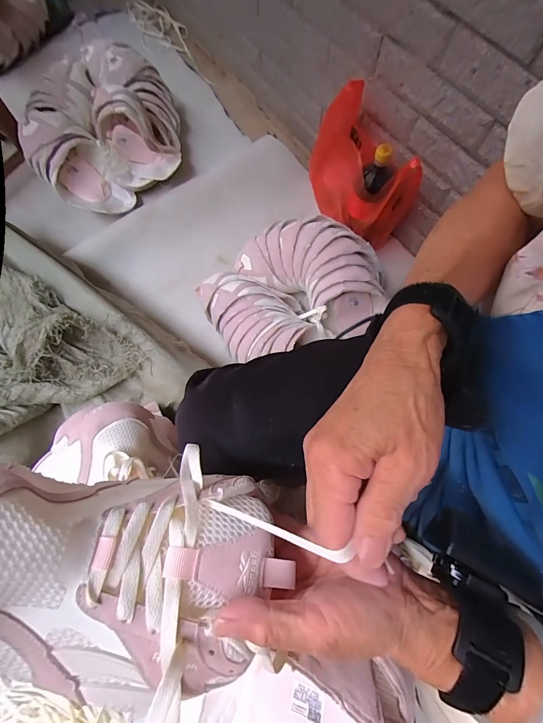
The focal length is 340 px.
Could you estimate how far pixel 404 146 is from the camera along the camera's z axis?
666 millimetres

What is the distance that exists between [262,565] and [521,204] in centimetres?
29.9

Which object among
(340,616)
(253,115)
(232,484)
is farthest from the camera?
(253,115)

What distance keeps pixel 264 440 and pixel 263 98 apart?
1.084 meters

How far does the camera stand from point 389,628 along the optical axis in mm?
183

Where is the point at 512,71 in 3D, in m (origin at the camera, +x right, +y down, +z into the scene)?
(0.327, -0.395, 0.457)

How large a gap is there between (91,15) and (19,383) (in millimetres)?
1460

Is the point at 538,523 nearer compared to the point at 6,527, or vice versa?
the point at 6,527

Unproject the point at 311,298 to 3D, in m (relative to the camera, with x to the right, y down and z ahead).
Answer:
(0.082, -0.131, 0.697)

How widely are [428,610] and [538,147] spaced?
11.43 inches

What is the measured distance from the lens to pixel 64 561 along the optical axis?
170 mm

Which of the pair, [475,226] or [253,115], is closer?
[475,226]

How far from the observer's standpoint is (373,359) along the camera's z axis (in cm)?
19.1

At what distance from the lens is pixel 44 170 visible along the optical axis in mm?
809

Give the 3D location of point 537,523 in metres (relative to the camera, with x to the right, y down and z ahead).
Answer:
(0.188, 0.115, 0.237)

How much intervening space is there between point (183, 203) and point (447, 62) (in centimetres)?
64.2

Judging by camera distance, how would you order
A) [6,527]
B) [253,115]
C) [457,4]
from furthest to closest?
1. [253,115]
2. [457,4]
3. [6,527]

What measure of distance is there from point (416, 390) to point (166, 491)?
0.553 ft

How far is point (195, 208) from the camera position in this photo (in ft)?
3.022

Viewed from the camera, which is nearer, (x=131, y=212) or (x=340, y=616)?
(x=340, y=616)

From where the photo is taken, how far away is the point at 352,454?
165mm

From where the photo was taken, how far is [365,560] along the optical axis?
170 mm

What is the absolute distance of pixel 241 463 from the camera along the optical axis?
0.912ft
